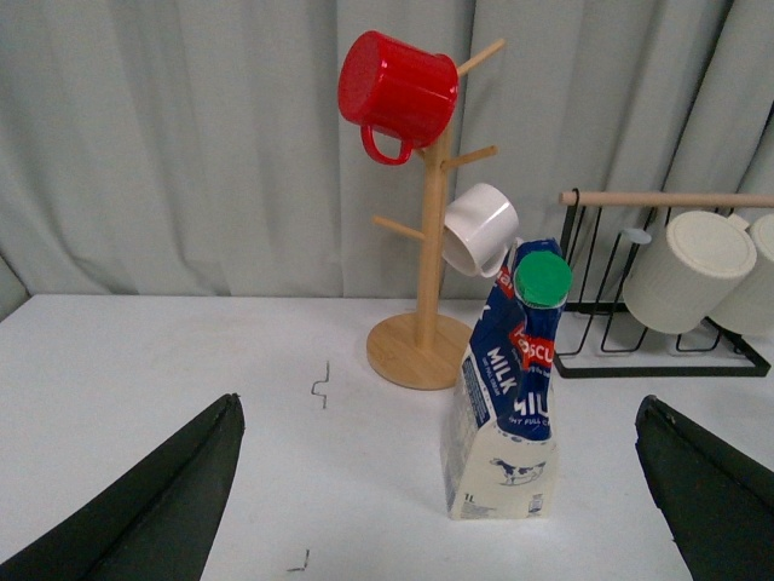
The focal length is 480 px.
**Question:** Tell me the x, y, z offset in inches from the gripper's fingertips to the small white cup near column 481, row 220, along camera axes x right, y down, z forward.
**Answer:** (3.2, -3.7, 14.1)

